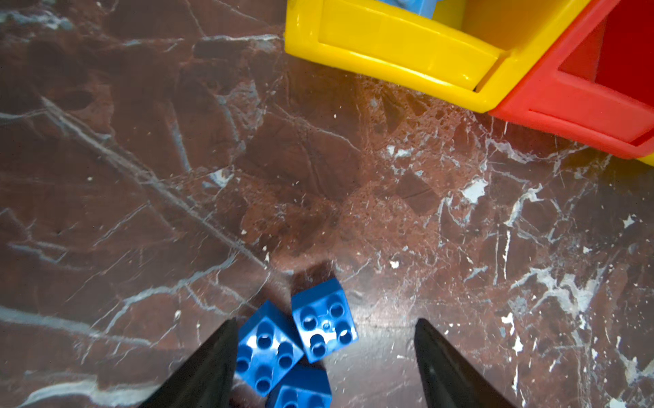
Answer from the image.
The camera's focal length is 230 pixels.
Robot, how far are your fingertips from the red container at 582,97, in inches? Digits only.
7
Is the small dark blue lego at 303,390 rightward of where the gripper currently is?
Nope
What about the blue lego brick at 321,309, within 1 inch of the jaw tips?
Nope
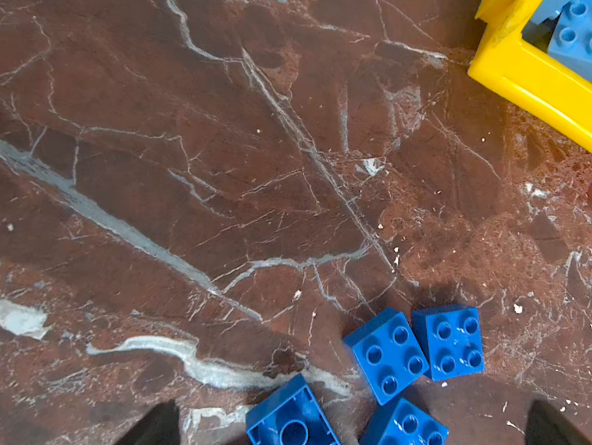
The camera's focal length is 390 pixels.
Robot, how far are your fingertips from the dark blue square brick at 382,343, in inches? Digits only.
4
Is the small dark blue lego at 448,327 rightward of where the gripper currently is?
Yep
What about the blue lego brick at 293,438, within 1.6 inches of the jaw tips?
Nope
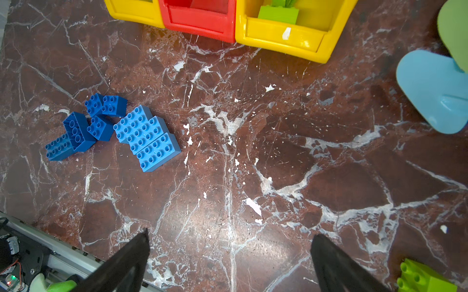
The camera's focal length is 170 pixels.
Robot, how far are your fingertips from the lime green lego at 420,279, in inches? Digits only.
8
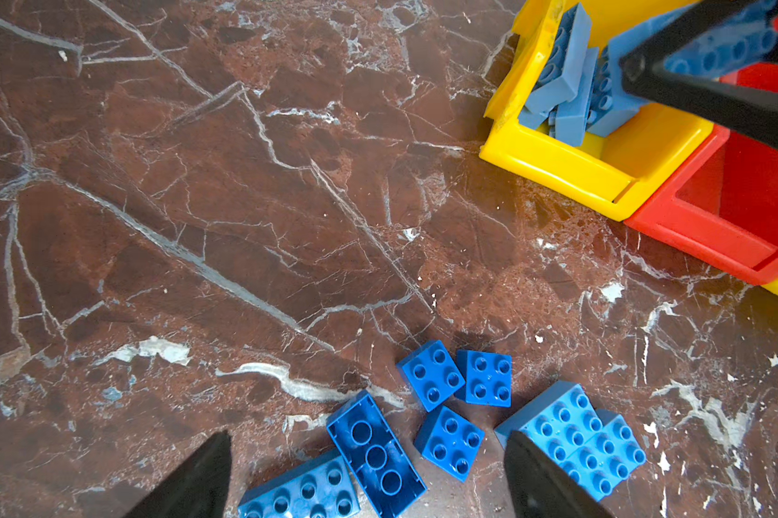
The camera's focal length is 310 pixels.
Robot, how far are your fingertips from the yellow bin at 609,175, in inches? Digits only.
10
